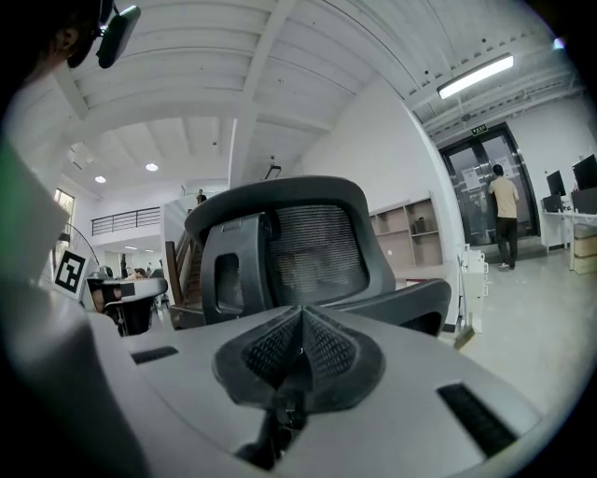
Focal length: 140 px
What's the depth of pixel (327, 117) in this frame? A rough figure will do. 170 cm from the camera.
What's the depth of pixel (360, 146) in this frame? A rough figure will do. 150 cm from the camera.
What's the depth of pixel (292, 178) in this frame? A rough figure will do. 13 cm from the camera.
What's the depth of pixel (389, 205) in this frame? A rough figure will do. 133 cm from the camera.
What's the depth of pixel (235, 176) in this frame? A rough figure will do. 251 cm from the camera.
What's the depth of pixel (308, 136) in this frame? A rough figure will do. 213 cm from the camera.
